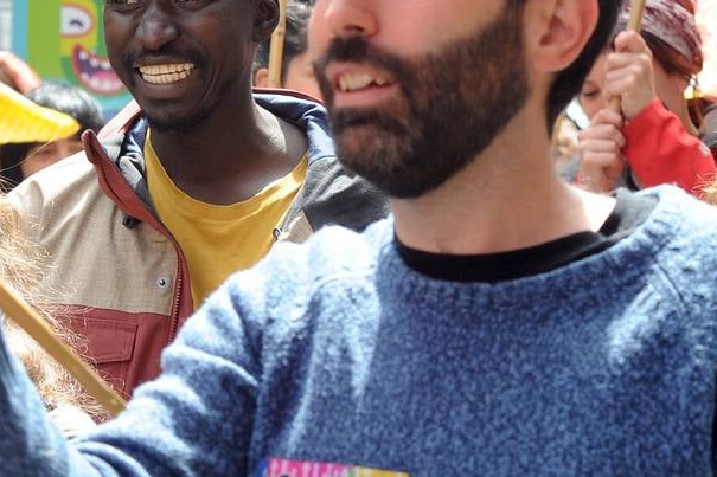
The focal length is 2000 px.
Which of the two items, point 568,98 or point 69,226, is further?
point 69,226

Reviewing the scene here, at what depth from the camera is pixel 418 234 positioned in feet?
5.75

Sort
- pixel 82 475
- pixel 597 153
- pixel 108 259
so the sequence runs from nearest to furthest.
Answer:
pixel 82 475, pixel 108 259, pixel 597 153

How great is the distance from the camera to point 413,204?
176 centimetres

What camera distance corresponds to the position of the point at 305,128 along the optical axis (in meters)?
3.33

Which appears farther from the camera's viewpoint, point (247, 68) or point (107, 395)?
point (247, 68)

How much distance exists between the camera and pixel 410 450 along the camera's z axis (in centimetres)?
164

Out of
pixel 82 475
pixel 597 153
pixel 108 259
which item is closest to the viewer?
pixel 82 475

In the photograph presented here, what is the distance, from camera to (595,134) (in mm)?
3640

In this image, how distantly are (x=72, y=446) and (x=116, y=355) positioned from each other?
1.27m

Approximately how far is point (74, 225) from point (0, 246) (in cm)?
28

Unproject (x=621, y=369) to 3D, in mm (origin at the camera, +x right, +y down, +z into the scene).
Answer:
(211, 105, 1612)

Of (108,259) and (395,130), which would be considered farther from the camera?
(108,259)

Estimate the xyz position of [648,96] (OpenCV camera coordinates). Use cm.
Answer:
(53, -26, 367)

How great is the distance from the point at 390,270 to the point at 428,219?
0.06m

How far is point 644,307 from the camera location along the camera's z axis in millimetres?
1640

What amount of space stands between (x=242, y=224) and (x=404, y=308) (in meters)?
1.43

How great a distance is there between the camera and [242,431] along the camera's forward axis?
1779mm

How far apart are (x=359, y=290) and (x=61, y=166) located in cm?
164

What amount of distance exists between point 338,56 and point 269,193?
1417mm

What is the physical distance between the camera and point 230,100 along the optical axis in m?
3.20

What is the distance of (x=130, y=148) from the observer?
3.25 meters

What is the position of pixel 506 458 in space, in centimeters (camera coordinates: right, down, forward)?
(12, 18, 161)
